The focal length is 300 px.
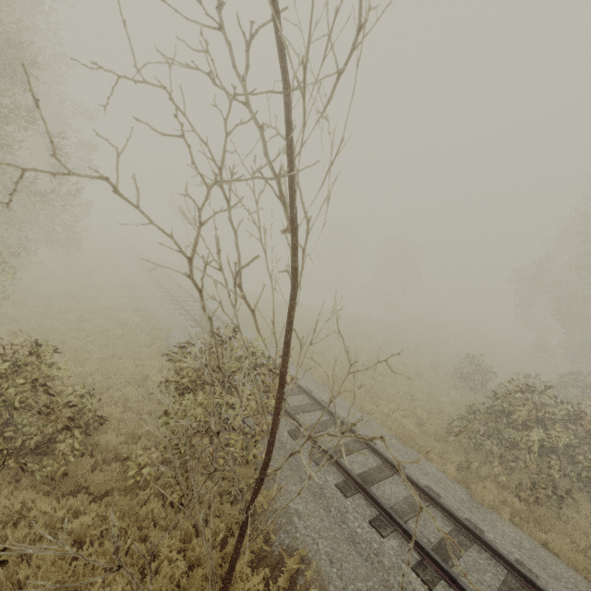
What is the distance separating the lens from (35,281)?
57.2ft

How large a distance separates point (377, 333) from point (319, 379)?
13663 mm

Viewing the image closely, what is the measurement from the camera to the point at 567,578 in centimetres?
636

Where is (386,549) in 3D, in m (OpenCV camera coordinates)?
(1.79, 5.00, 5.81)

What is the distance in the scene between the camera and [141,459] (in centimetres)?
623

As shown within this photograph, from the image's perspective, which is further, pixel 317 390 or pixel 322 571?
pixel 317 390

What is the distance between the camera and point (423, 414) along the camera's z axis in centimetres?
1231

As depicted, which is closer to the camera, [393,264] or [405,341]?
[405,341]

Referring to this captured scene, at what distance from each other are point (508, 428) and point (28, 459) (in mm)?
12892

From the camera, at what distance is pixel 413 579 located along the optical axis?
17.6 feet

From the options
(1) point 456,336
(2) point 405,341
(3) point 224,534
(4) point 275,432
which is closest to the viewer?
(4) point 275,432

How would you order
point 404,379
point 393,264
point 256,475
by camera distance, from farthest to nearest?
point 393,264
point 404,379
point 256,475

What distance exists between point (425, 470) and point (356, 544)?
389cm

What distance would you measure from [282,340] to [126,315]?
8.10 m

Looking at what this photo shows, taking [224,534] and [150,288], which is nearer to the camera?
[224,534]

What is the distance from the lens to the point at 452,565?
577cm

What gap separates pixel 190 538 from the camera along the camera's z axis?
5738 mm

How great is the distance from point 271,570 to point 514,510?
23.9 feet

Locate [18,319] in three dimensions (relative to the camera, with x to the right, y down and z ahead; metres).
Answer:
(-11.41, 0.97, 12.19)

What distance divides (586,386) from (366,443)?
15.7 meters

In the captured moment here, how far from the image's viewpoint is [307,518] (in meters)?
6.23

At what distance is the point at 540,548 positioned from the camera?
23.0 ft
